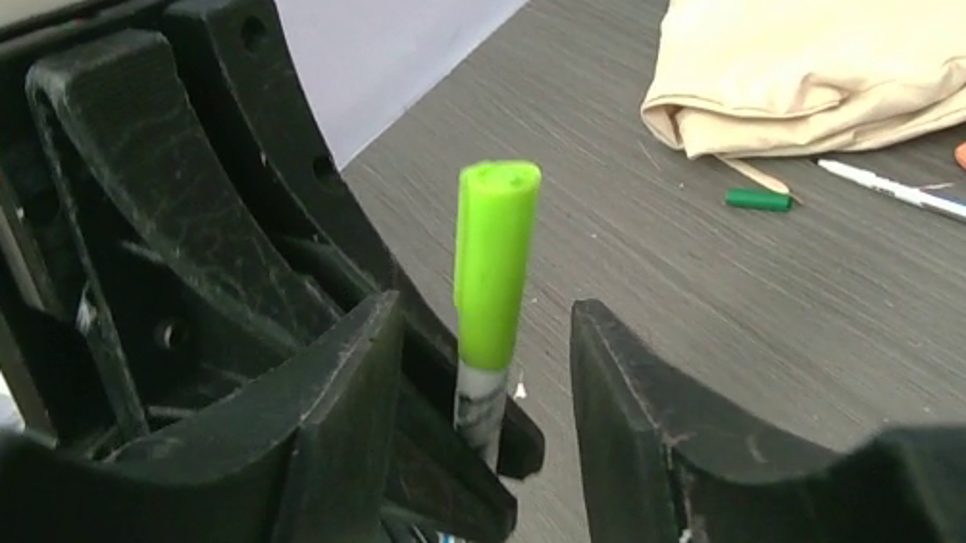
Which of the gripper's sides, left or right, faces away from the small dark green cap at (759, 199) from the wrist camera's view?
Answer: left
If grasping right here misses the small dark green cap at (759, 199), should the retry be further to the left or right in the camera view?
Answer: right
